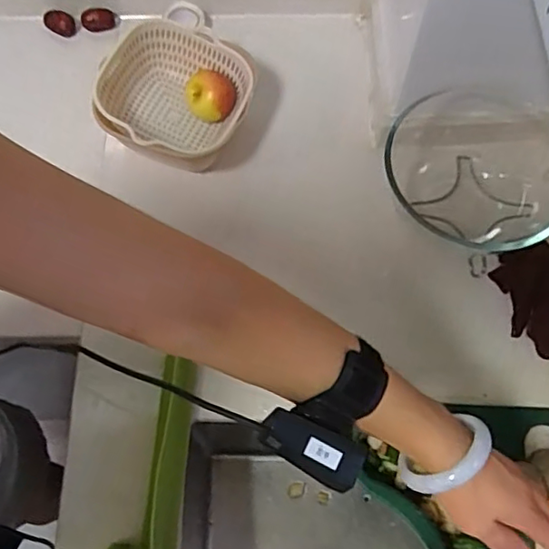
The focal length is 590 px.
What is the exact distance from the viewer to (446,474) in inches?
16.52

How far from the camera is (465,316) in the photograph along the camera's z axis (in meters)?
0.699

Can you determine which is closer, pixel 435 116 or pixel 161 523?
pixel 161 523

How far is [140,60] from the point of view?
2.435ft

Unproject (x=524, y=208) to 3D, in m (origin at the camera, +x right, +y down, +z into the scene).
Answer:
(0.294, -0.078, 0.703)

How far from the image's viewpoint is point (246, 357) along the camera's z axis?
0.380 m

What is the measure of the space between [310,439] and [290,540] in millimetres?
444

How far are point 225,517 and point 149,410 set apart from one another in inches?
8.76

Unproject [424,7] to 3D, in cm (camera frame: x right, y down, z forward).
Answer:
(19.6, -34.9, 79.1)

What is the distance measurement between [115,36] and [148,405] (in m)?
0.506

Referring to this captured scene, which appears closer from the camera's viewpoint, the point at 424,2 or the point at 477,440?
the point at 477,440

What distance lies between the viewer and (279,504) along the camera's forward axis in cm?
78.2

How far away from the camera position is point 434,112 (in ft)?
2.346

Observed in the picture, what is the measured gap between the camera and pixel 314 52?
2.633 ft

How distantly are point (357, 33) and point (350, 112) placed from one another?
11.2 cm

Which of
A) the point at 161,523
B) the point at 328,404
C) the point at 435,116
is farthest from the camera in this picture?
the point at 435,116

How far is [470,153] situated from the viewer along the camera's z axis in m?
0.766

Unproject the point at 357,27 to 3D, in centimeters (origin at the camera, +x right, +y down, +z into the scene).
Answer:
(11.4, -34.0, 83.1)

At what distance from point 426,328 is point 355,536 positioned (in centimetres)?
29.0

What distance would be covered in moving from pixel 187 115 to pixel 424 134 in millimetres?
302

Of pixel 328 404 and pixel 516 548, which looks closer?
pixel 328 404

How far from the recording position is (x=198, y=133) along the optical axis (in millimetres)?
757

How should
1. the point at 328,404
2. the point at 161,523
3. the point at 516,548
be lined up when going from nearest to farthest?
the point at 328,404 < the point at 516,548 < the point at 161,523
